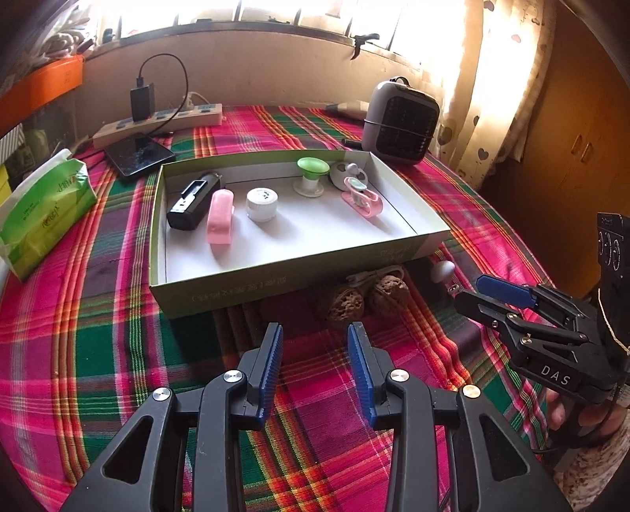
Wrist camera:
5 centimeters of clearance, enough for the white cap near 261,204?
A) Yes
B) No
A
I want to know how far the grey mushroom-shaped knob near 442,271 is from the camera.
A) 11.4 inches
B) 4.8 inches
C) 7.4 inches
C
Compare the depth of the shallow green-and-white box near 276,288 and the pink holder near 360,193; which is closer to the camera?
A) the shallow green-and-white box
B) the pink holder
A
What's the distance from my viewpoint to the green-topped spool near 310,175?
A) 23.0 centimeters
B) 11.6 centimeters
A
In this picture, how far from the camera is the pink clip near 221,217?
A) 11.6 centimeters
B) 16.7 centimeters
B
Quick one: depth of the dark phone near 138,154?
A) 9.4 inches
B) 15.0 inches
A
